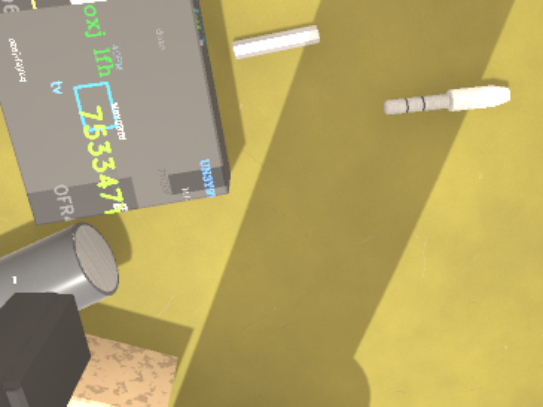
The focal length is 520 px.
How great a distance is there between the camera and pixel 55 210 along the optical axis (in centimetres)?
20.5

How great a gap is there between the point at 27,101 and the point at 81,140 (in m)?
0.022

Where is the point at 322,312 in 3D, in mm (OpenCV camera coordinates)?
(25, 53, 261)

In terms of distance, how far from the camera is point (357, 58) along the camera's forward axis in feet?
0.725

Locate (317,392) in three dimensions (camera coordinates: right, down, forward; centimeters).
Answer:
(2.4, 9.7, 27.6)

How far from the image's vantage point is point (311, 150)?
9.20 inches

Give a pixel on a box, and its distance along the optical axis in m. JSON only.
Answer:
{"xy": [91, 31], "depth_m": 0.185}

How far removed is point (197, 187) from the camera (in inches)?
8.07

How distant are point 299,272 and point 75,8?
14.7 cm

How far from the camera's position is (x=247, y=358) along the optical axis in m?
0.267

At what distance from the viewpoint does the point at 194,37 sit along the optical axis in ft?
0.612

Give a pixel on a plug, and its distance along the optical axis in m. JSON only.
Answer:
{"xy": [451, 100], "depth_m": 0.222}

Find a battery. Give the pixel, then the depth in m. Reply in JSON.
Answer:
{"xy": [27, 269], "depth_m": 0.215}

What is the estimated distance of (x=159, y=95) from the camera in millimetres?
193

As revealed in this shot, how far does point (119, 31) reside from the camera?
18.5cm
